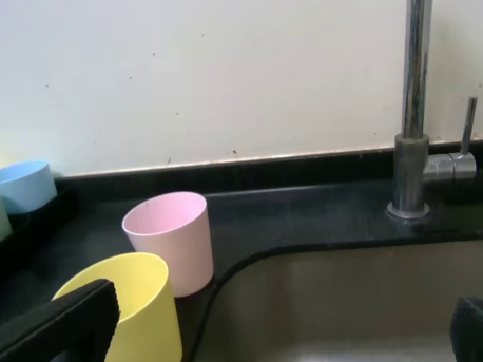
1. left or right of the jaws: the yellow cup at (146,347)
left
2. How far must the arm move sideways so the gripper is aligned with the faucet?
right by 14.2 cm
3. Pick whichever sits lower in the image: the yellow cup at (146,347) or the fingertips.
the yellow cup at (146,347)
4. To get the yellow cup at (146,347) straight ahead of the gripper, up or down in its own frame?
down
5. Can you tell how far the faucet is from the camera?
approx. 38.3 cm
